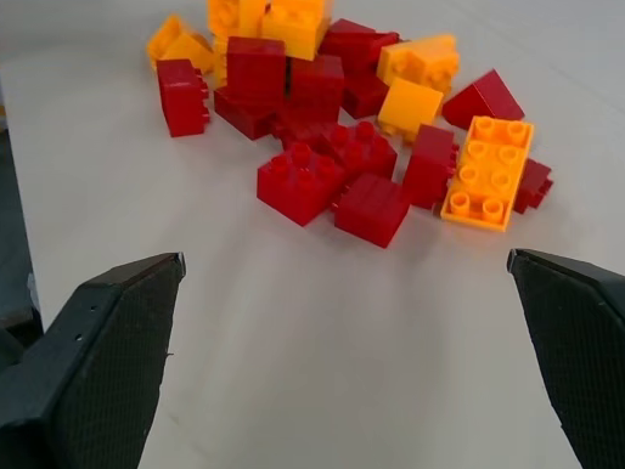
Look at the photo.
Which one is more in the foreground, the spot at x=120, y=367 or the spot at x=276, y=151? Answer: spot at x=120, y=367
Now find how far the spot at x=549, y=332 is from the spot at x=50, y=182. Measure in centimeters. Leave out the unit. Answer: 24.2
How far back from the lens is the spot at x=12, y=119? Measure in centimeters. Leave out the unit. Answer: 27.6
How far away does the spot at x=210, y=156 sit from the point where this was shot? Measure in centimeters. Leave out the unit. Answer: 27.0
Relative to the camera, is the spot at x=50, y=182 nearer than the spot at x=549, y=332? Answer: nope
Estimate the camera's range to the spot at x=568, y=295. Measure in centimeters. Leave out the unit. Answer: 7.8
Measure the straight-line distance from the spot at x=210, y=156 to the spot at x=120, y=367. Measure in centimeters. Leave out the unit. Answer: 21.1
